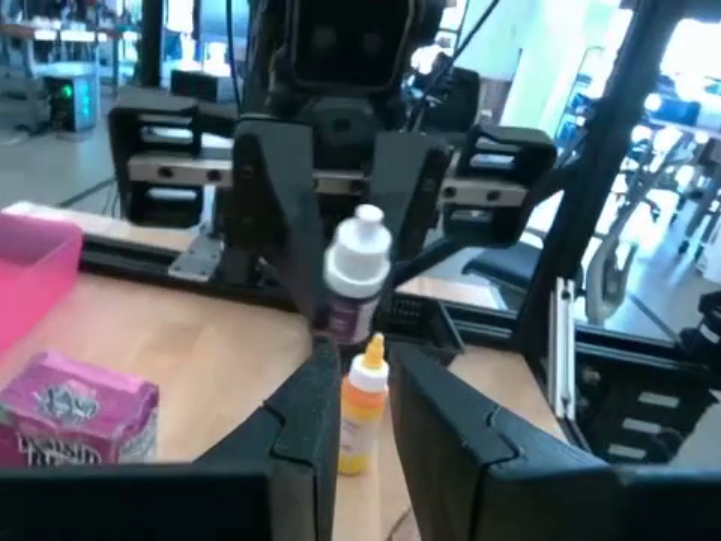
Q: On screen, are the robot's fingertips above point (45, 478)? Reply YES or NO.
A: YES.
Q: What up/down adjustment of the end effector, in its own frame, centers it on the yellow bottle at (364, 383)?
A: 135 millimeters down.
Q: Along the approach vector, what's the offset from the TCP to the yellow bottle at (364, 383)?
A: 203 millimeters.
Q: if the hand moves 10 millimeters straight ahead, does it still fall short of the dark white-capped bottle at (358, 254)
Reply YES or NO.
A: YES.
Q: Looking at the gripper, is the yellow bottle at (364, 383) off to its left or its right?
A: Right.
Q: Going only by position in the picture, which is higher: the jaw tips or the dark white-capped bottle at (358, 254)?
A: The dark white-capped bottle at (358, 254).
